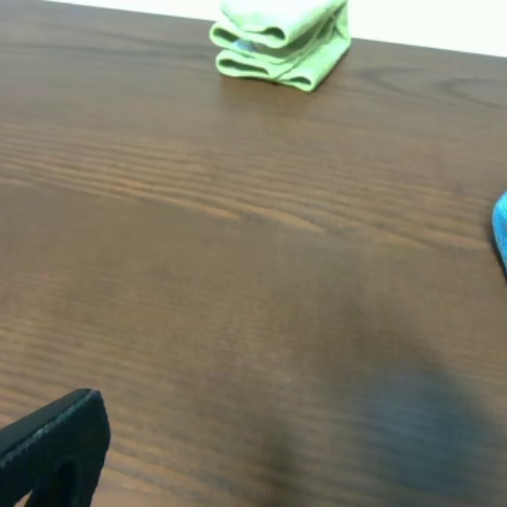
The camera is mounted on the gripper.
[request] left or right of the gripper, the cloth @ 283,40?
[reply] left
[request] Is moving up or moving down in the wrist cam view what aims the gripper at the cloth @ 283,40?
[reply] up
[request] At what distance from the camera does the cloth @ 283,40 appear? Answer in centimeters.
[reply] approx. 42.8 centimetres
